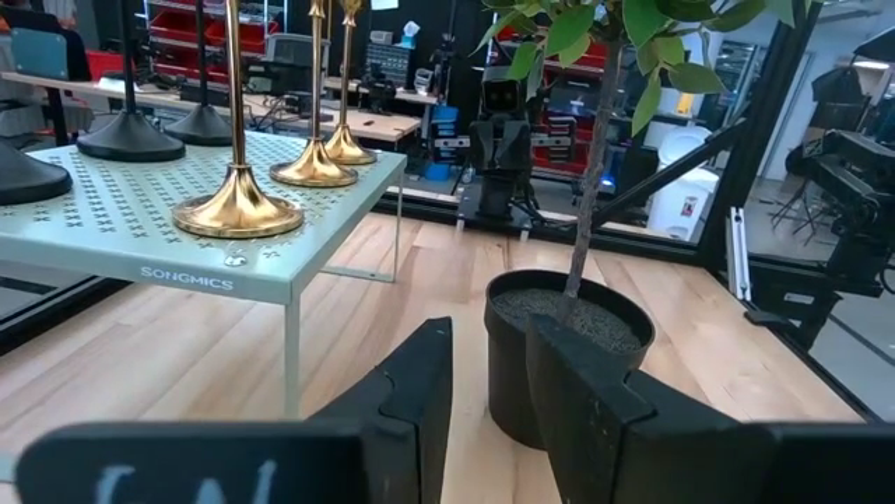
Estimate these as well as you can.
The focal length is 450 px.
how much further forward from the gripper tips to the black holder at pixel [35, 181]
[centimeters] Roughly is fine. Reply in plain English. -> Along the gripper's pointing direction, the black holder at pixel [35, 181] lies ahead of the fingertips by 13 centimeters.
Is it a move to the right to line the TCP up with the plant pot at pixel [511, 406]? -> Yes
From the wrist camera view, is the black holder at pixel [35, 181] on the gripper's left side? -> Yes
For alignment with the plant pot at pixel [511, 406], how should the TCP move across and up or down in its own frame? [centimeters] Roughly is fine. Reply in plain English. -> In the tool frame, pointing the fingers straight at the plant pot at pixel [511, 406] calls for a shift of 3 centimeters right and 16 centimeters down.
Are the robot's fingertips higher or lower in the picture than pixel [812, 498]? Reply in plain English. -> The robot's fingertips are higher in the picture.
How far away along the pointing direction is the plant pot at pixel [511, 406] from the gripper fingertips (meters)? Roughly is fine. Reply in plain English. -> The approach-axis offset between the TCP and the plant pot at pixel [511, 406] is 0.17 meters.
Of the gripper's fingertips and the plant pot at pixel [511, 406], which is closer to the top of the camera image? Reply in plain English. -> The gripper's fingertips are closer to the top edge than the plant pot at pixel [511, 406].
